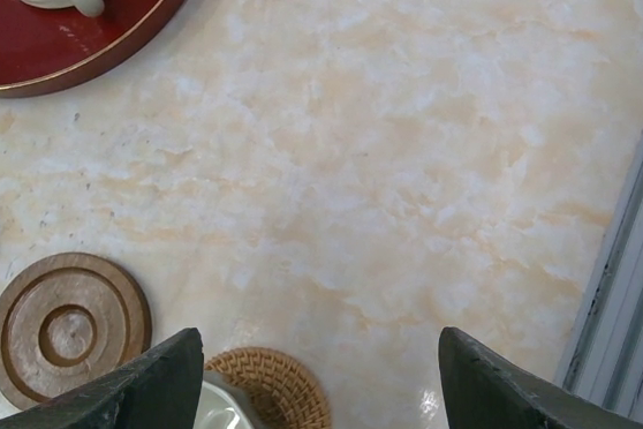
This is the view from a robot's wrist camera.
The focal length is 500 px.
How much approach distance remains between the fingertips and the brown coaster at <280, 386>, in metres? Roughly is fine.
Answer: roughly 0.07 metres
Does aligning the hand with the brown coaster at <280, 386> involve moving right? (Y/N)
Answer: N
